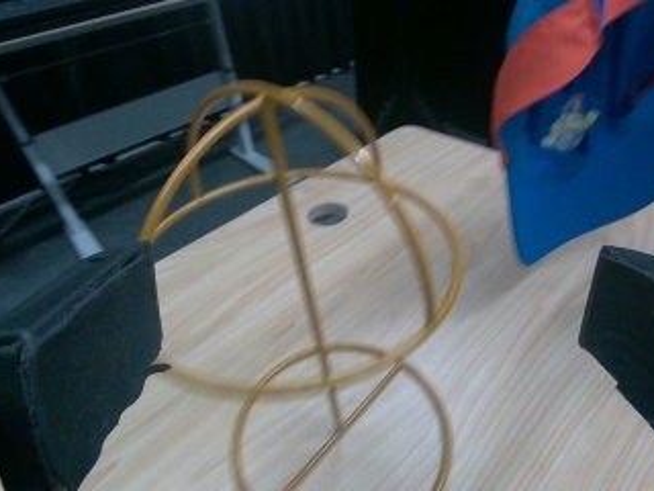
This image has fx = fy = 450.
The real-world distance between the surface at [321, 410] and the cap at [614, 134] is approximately 29.8 centimeters.
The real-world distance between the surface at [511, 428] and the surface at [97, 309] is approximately 32.4 centimeters.
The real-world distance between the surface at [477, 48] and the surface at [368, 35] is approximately 36.3 centimeters.
